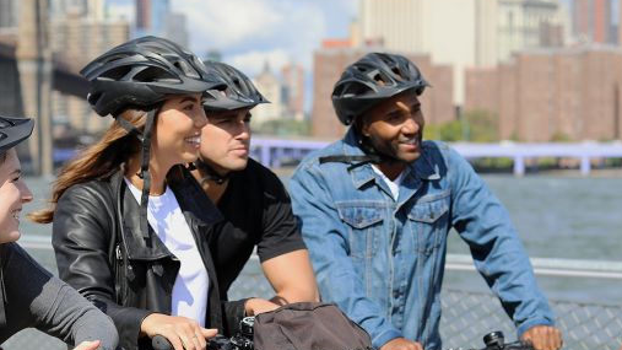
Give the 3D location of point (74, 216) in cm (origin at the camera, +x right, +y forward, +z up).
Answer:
(-52, 317, -9)

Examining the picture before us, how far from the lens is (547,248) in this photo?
3617 cm

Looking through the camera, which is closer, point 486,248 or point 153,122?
point 153,122

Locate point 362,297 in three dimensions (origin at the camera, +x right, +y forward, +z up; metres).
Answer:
(0.14, 3.81, -0.32)

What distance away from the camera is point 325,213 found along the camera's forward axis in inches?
161

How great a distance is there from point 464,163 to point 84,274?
145 cm

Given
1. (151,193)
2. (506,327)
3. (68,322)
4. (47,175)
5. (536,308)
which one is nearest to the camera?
(68,322)

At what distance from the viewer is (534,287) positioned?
391 cm

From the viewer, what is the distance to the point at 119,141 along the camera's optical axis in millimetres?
3274

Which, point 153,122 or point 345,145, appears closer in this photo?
point 153,122

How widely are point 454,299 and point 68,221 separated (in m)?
2.84

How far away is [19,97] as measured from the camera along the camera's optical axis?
5835cm

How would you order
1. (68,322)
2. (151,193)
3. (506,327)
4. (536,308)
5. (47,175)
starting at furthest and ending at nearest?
(47,175), (506,327), (536,308), (151,193), (68,322)

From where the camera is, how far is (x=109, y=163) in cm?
329

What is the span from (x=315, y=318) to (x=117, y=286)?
54 cm

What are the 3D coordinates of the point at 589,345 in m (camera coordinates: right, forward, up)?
(1.16, 5.99, -0.71)

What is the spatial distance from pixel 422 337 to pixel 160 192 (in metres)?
1.11

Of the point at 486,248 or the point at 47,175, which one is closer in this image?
the point at 486,248

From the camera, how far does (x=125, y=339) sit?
291 centimetres

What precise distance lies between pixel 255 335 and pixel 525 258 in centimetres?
139

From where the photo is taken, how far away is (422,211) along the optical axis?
408cm

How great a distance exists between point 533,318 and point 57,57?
2401 inches

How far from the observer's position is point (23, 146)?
5783 centimetres
